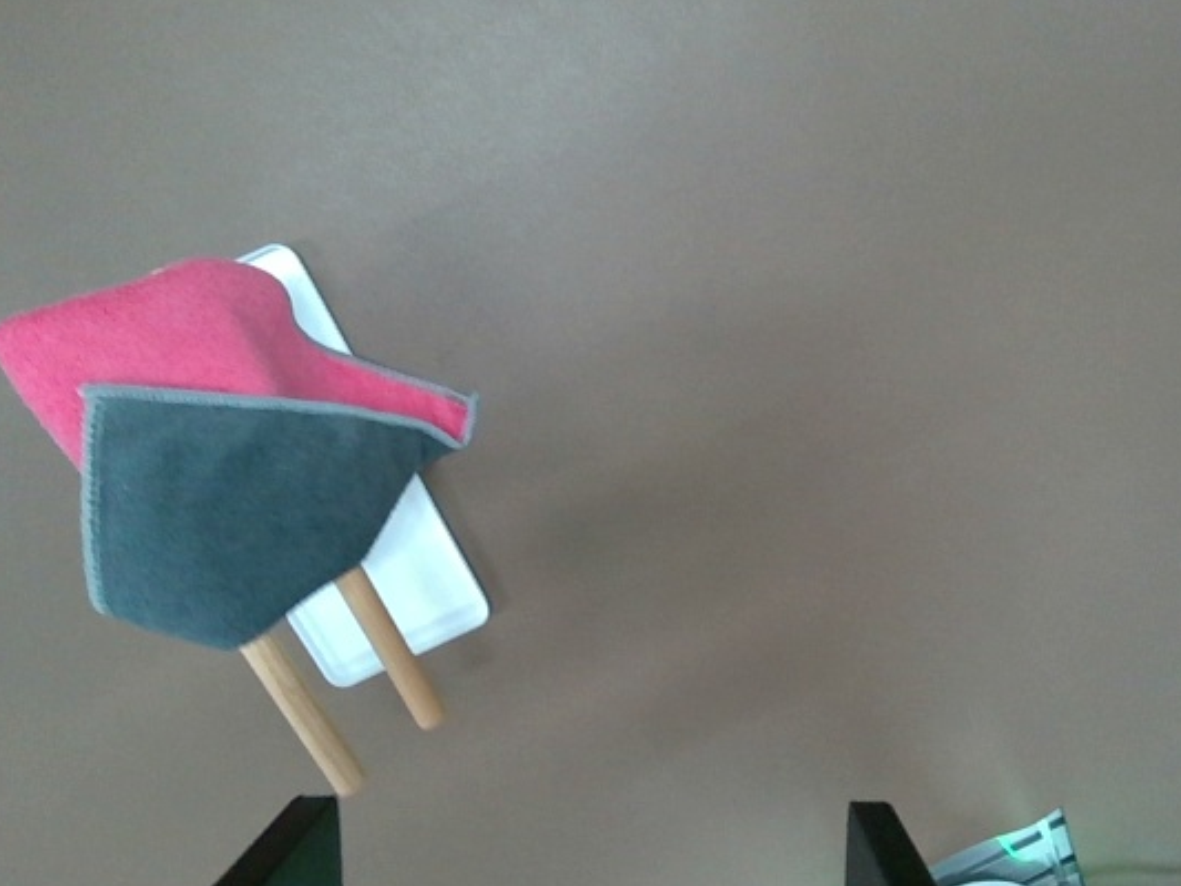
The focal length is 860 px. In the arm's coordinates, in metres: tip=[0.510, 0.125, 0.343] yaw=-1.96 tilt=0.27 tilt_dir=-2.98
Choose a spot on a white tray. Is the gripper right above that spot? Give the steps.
White tray: at (419, 572)
Where the gripper would land: (545, 414)
Gap right in the picture ≈ -0.080 m
Gap up in the picture ≈ -0.089 m
Picture right, in the arm's axes = (cos(yaw), sin(yaw)) = (cos(-1.96), sin(-1.96)) = (-0.379, -0.925)
Picture up, in the arm's axes = (-sin(yaw), cos(yaw)) = (0.925, -0.379)
Move = gap right · picture right + gap up · picture up = -0.080 · (-0.379, -0.925) + (-0.089) · (0.925, -0.379) = (-0.052, 0.108) m
Target = tip + move = (0.510, 0.125) + (-0.052, 0.108) = (0.458, 0.233) m
Distance to move = √((-0.052)² + 0.108²) = 0.120 m
Lined up (within 0.02 m)? 0.120 ≥ 0.02, so no
